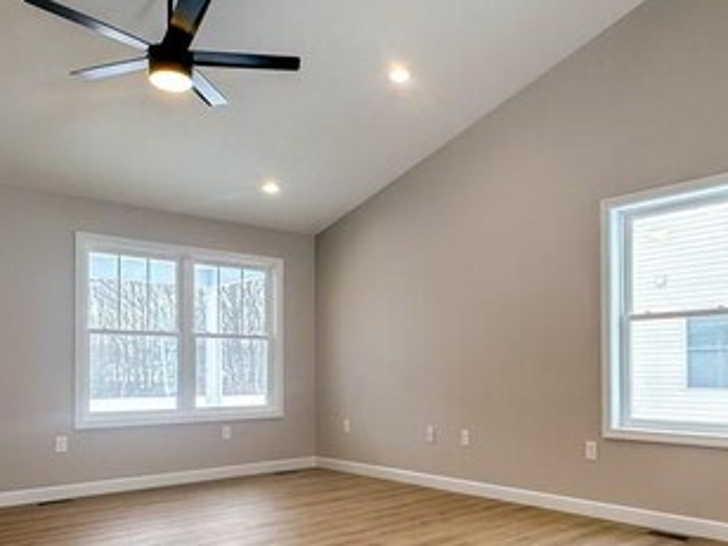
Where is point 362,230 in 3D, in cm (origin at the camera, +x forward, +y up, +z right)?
(660, 38, 1)

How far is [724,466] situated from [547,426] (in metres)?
1.30

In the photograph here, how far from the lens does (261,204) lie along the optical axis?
6346mm

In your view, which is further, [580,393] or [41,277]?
[41,277]

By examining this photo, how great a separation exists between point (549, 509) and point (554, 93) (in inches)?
124

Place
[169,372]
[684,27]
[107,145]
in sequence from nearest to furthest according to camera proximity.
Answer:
[684,27]
[107,145]
[169,372]

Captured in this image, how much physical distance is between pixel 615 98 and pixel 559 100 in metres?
0.48

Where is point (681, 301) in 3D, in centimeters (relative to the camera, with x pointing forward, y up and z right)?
(407, -21, 212)

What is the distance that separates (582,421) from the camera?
4.40 meters

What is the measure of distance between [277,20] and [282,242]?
316 cm

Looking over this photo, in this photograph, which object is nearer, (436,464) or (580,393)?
(580,393)

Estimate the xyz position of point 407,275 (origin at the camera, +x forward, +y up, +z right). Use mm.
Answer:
(6015, -68, 434)

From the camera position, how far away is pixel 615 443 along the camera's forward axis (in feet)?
13.7

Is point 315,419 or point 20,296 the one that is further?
point 315,419

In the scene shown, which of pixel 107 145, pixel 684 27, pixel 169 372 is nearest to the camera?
pixel 684 27

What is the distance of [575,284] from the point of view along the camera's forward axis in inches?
181

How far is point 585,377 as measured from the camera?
4432 mm

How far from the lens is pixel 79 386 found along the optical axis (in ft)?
18.1

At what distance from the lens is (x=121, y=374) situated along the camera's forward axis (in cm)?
583

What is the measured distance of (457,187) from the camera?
564cm

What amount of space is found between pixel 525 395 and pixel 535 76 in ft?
8.10

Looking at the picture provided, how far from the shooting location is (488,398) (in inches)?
200

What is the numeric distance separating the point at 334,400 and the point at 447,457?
173 cm
